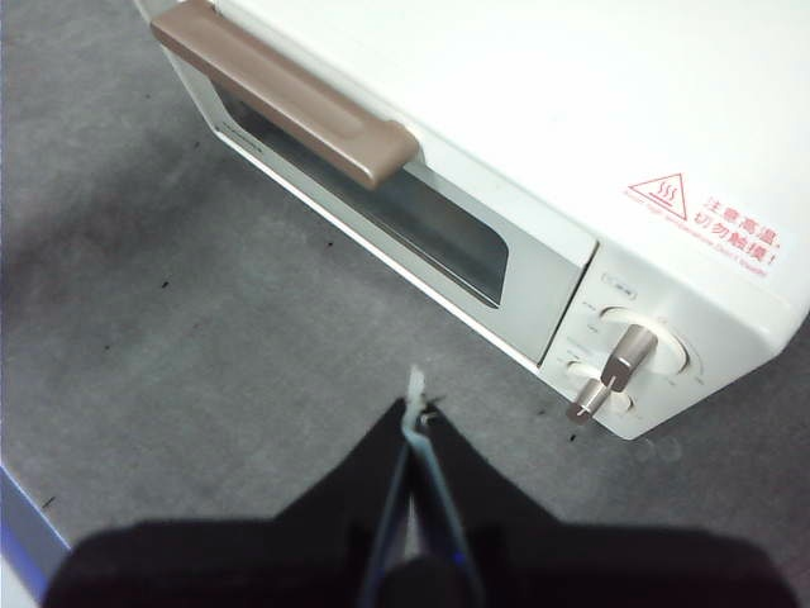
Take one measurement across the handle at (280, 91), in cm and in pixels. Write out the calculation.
Physical size: about 2.5 cm
Edge pixels: (264, 116), (298, 65)
Size in pixels = sqrt((298 - 264)^2 + (116 - 65)^2) = 61 px
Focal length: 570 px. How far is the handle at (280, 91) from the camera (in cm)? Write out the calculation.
Distance = focal length * physical size / size in pixels = 570 * 2.5 / 61 = 23.4 cm
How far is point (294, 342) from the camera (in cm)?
38.9
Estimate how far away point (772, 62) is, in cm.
21.2
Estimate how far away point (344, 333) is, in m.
0.39
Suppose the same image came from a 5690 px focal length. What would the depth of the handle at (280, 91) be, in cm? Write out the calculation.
Distance = focal length * physical size / size in pixels = 5690 * 2.5 / 61 = 233.2 cm
